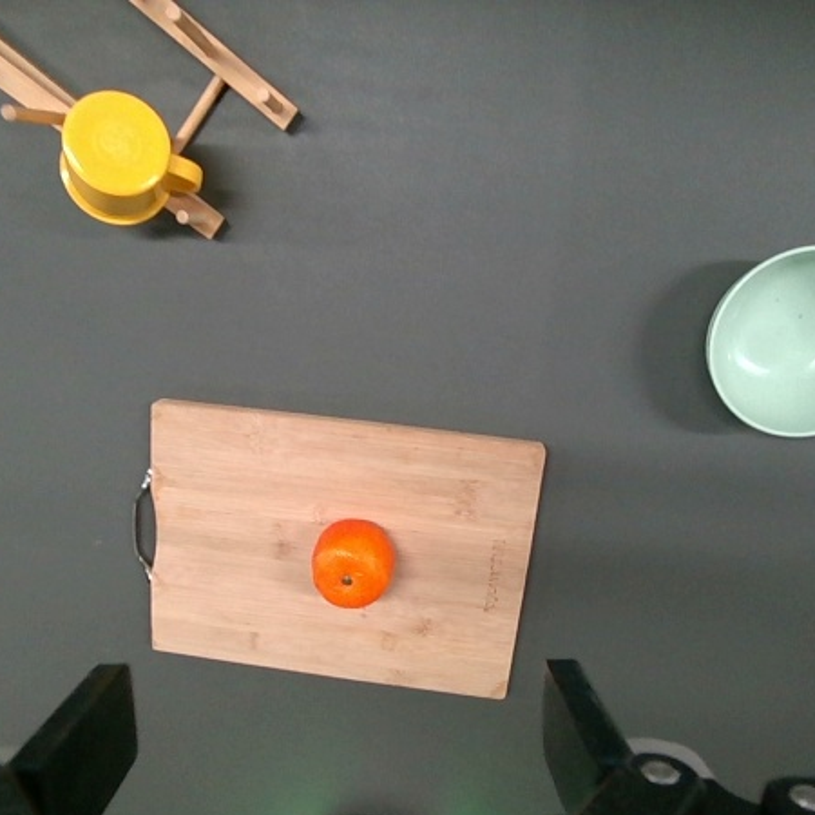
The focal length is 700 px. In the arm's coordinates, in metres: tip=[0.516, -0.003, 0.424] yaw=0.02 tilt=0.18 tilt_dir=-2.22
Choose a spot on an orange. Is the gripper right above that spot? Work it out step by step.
Orange: pixel (354, 556)
Where the gripper would land: (430, 399)
Gap right in the image ≈ -0.057 m
Gap up in the image ≈ -0.113 m
Image right, in the arm's axes = (cos(yaw), sin(yaw)) = (cos(0.02), sin(0.02)) = (1.000, 0.020)
Image up, in the arm's axes = (-sin(yaw), cos(yaw)) = (-0.020, 1.000)
Move = gap right × image right + gap up × image up = -0.057 × (1.000, 0.020) + (-0.113) × (-0.020, 1.000) = (-0.055, -0.114) m
Target = tip + move = (0.516, -0.003) + (-0.055, -0.114) = (0.461, -0.117) m
Length of the move = √((-0.055)² + (-0.114)²) = 0.127 m
Lined up (within 0.02 m)? 0.127 ≥ 0.02, so no
